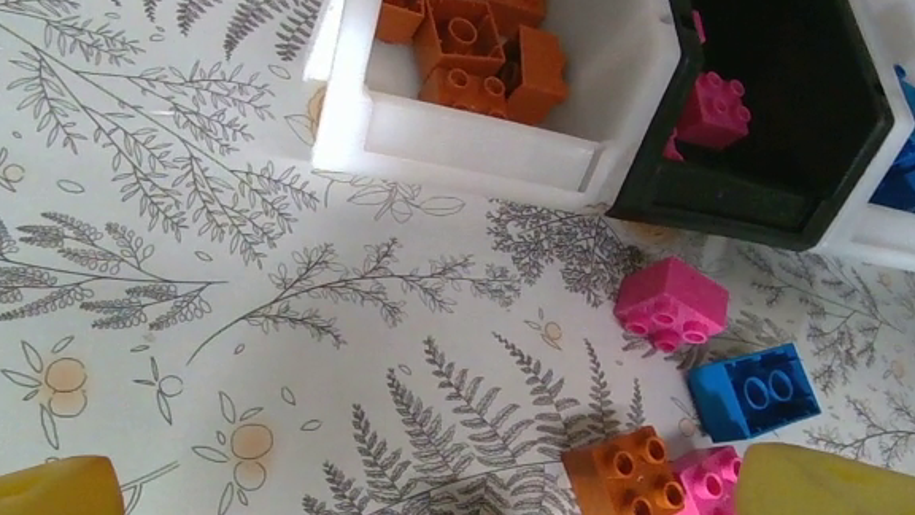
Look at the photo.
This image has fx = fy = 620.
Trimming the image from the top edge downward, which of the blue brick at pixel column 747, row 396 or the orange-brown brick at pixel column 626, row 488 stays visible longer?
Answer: the orange-brown brick
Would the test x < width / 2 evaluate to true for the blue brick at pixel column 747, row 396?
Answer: no
